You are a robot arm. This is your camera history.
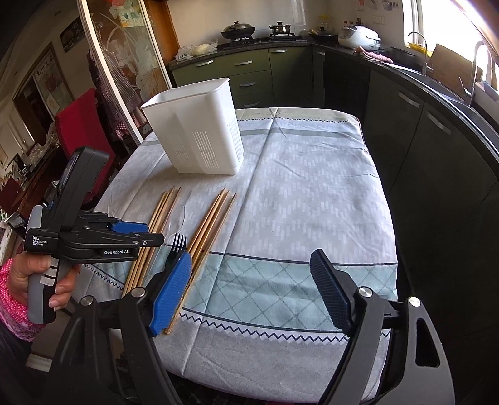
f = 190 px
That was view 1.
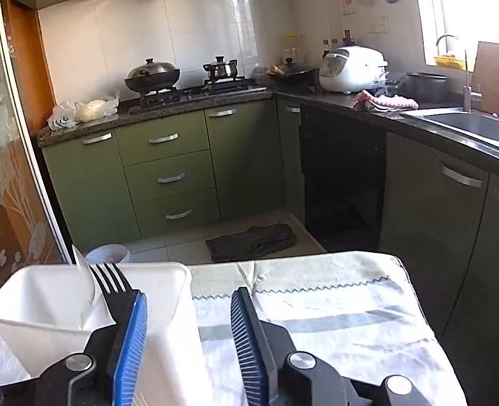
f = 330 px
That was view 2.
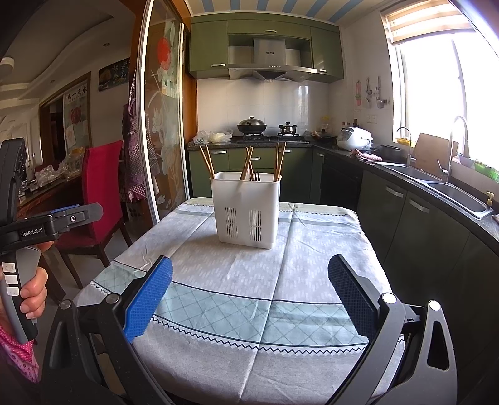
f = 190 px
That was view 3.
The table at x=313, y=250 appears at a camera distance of 16 inches.
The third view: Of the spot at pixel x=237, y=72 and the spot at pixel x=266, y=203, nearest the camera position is the spot at pixel x=266, y=203.
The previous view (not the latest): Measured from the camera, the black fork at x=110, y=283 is 8 inches away.
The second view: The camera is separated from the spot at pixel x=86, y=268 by 8 inches.
